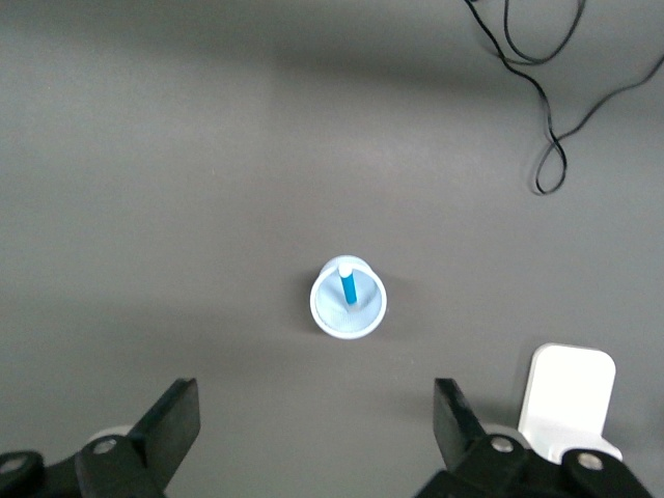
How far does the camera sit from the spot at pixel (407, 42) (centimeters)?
About 53.4 centimetres from the camera.
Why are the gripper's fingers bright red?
The gripper's fingers aren't red; they are black.
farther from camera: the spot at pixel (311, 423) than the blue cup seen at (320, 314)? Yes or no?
Yes.
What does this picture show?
A small round container holding a blue and white stick-like object sits on a plain grey surface, with a dark cable, a white rounded object and black gripper fingers around the edges.
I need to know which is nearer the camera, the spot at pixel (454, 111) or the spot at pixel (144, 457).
The nearer one is the spot at pixel (144, 457).
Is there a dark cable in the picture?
Yes, at the top right.
